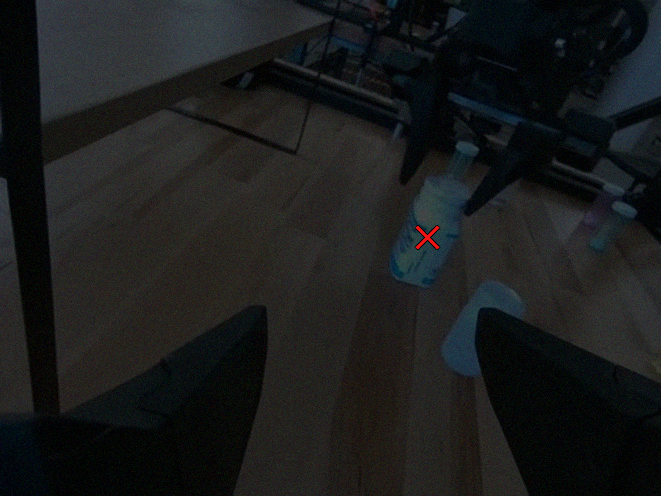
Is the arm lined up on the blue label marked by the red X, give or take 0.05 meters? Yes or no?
no
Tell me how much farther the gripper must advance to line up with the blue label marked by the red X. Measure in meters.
0.238 meters
